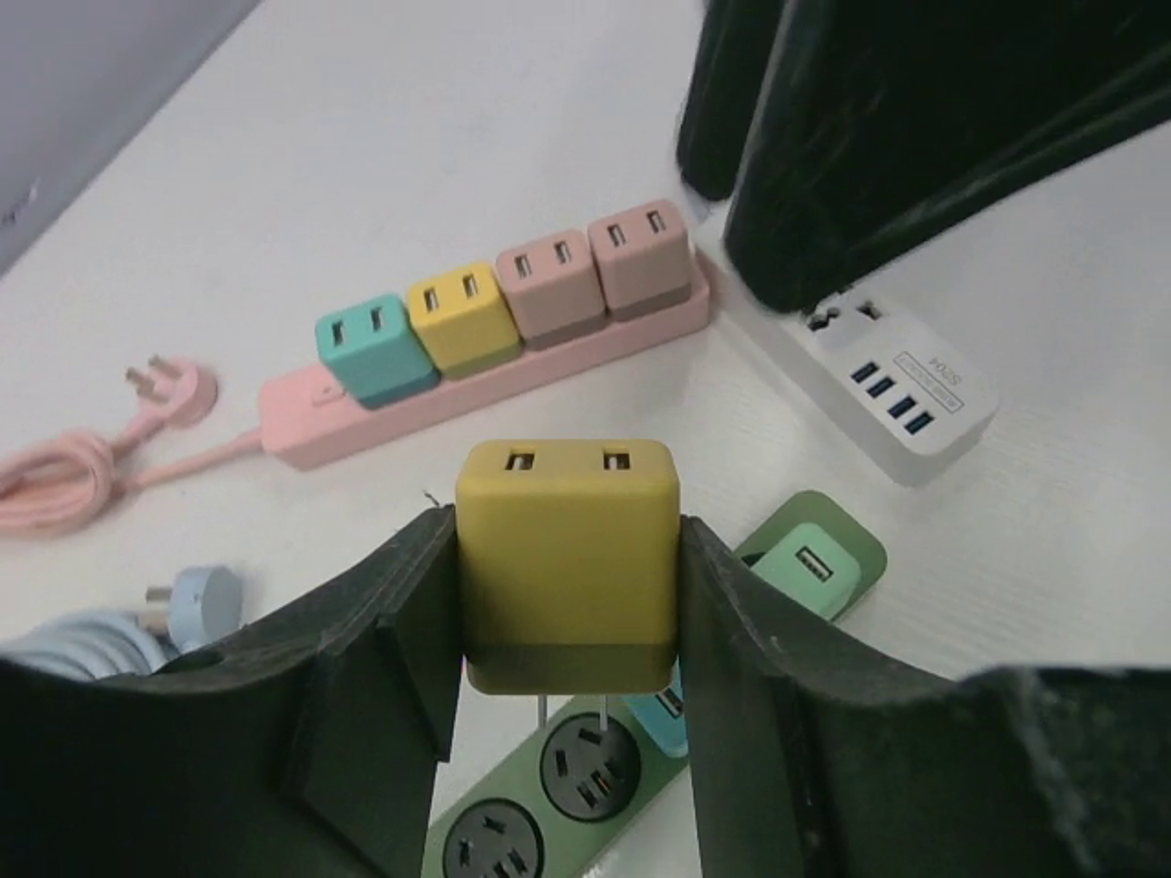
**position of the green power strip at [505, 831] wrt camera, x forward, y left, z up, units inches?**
(9.8, 1.2, -5.3)

